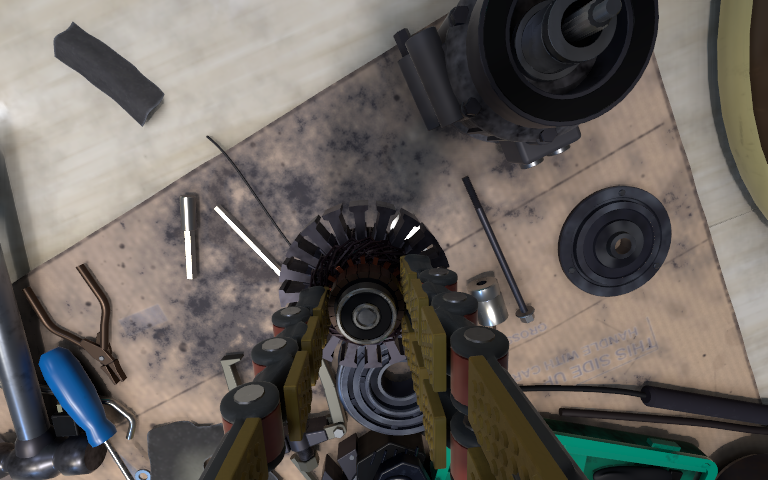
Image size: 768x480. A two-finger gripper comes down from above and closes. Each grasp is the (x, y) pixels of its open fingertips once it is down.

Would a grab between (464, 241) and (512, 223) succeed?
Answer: Yes

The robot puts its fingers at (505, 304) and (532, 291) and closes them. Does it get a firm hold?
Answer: No

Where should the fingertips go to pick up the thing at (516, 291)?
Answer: [[482, 257], [509, 242]]

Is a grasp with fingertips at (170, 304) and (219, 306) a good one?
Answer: No

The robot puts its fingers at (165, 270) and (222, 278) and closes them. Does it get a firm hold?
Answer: Yes

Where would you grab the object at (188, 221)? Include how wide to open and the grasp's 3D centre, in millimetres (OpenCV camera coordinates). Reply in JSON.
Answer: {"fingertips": [[174, 235], [210, 238]], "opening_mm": 32, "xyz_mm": [-172, -3, 352]}

